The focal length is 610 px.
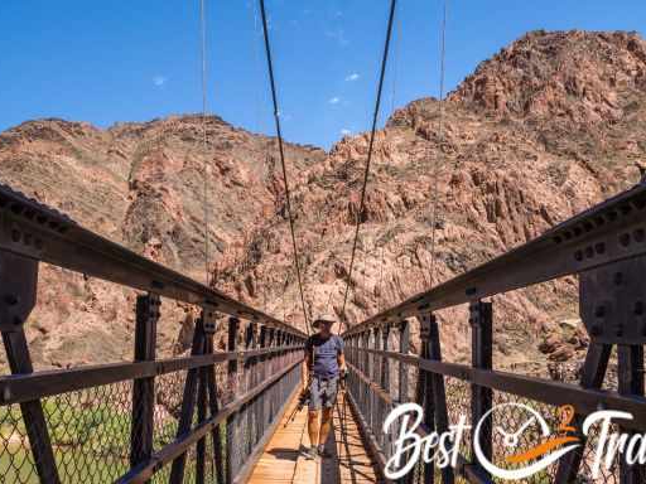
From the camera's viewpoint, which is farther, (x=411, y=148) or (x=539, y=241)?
(x=411, y=148)

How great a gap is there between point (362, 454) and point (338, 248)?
3072cm

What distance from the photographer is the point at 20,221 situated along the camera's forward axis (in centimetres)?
157

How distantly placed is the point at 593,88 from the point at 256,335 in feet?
198

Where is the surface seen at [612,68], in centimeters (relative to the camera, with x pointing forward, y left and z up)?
(6169, -2908, 1742)

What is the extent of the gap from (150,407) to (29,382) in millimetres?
970

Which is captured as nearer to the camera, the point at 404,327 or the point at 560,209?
the point at 404,327

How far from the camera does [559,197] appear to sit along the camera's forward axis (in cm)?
4168

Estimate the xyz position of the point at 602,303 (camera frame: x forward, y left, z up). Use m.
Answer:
(1.55, -0.70, -0.15)

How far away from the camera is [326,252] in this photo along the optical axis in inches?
1499

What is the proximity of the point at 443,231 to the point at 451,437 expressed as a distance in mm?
36481

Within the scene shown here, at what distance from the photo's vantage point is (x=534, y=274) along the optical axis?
6.64 ft

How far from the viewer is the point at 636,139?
5107 centimetres

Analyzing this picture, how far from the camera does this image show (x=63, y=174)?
7544 centimetres

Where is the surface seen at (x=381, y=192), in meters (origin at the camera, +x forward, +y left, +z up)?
(41.27, -3.94, 3.35)

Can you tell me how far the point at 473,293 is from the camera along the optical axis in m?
2.68

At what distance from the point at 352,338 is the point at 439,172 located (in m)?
31.4

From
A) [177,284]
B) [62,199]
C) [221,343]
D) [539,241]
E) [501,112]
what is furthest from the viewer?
[62,199]

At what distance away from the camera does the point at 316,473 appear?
19.8 ft

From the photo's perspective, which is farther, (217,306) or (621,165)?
(621,165)

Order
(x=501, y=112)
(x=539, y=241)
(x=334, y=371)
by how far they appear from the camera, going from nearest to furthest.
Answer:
1. (x=539, y=241)
2. (x=334, y=371)
3. (x=501, y=112)

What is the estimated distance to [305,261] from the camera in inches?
1527

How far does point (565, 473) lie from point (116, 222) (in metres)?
76.5
